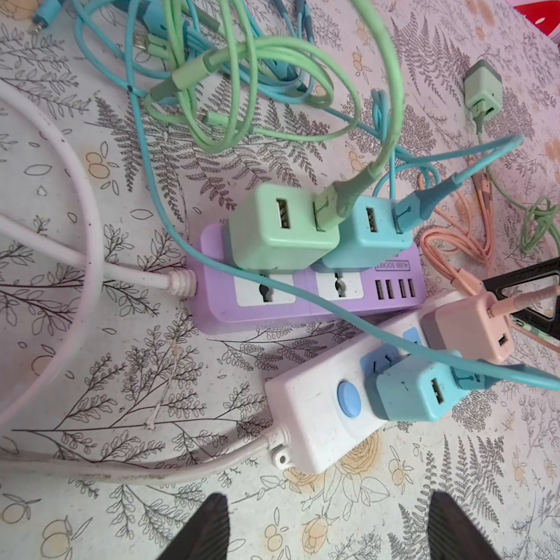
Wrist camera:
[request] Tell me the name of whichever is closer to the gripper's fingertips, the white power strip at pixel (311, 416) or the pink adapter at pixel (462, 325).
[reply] white power strip
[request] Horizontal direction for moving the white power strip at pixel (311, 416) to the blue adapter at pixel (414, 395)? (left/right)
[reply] right
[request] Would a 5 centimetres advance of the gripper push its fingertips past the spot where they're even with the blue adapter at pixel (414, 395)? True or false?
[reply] False.
